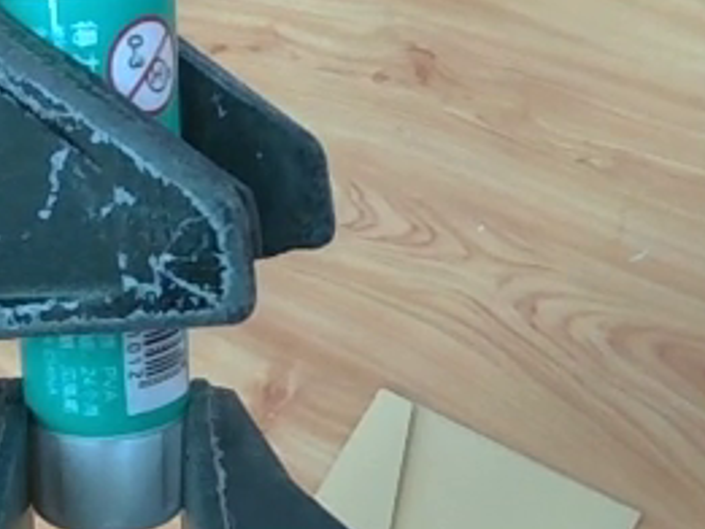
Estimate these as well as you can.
What's the range from the camera to the surface at column 511, row 435?
Its depth is about 46.9 centimetres.
The surface at column 495, row 309 — depth?
Its depth is about 49.9 centimetres.
What distance is the surface at column 587, row 503 from the camera at?
The depth is 44.9 centimetres.
What distance separates the surface at column 649, row 314 from the camera?
Looks like 48.0 centimetres.
